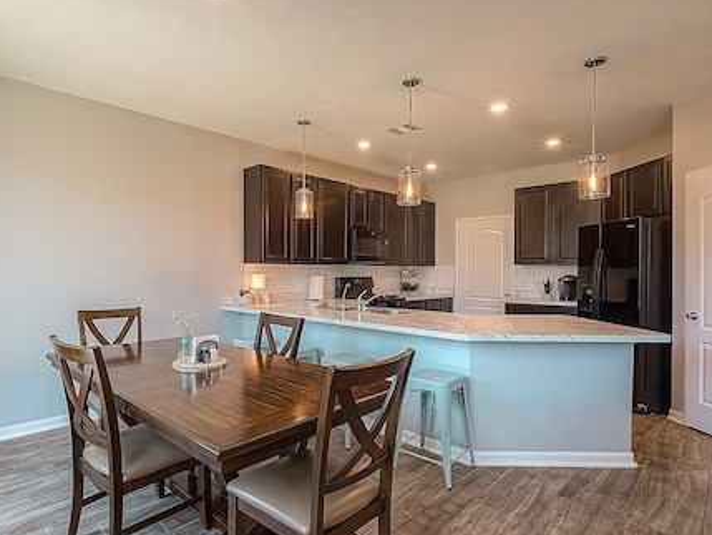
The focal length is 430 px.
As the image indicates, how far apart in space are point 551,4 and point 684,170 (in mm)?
2418

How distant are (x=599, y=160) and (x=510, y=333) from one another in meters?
1.36

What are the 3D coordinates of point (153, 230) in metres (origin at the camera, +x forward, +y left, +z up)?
(3.83, 1.90, 0.36)

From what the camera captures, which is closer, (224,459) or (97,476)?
(224,459)

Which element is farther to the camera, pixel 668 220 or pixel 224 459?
pixel 668 220

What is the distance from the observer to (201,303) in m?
4.24

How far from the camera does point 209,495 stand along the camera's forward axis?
217cm

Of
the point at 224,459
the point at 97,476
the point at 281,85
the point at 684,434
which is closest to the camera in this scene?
the point at 224,459

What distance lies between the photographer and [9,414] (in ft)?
9.94

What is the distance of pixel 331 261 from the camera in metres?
5.36

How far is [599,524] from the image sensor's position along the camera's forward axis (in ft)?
8.06

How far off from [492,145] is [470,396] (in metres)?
3.17

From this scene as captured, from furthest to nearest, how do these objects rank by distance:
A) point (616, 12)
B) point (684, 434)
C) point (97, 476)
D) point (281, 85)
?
point (684, 434) → point (281, 85) → point (616, 12) → point (97, 476)

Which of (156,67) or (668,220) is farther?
(668,220)

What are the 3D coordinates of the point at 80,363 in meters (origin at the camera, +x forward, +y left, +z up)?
(1.70, 1.15, -0.39)

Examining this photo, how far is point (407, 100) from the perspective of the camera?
11.9 feet

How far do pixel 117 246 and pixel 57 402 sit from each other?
4.36ft

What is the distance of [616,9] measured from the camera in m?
2.41

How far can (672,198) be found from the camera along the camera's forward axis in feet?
13.5

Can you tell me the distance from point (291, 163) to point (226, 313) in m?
2.01

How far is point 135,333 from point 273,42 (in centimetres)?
271

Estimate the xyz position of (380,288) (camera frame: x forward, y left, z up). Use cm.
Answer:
(673, -32, -29)

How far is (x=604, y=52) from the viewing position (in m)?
2.92
